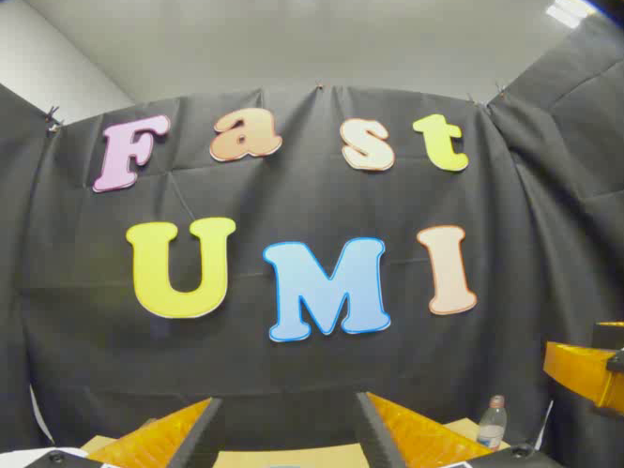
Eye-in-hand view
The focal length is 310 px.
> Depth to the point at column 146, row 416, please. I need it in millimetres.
689 millimetres
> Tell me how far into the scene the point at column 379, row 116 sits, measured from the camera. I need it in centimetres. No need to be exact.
103 centimetres
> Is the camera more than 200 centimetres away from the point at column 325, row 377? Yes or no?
no
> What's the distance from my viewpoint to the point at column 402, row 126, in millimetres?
1024 millimetres
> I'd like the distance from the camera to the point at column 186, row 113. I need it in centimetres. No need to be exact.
100 centimetres
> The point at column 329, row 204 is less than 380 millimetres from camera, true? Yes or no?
no
